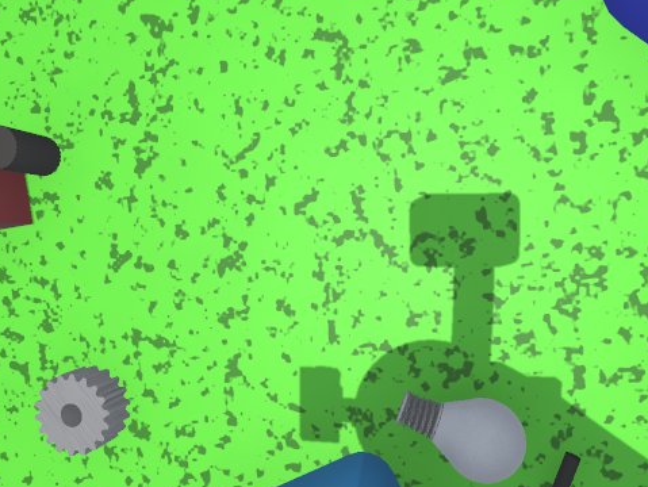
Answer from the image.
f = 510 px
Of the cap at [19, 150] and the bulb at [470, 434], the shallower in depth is the bulb.
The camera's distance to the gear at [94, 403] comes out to 0.255m.
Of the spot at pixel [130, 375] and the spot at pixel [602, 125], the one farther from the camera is the spot at pixel [130, 375].
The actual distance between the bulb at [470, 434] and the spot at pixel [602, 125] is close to 0.143m.
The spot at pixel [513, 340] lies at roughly 0.224m from the camera.
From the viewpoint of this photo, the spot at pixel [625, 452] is 0.213m away.
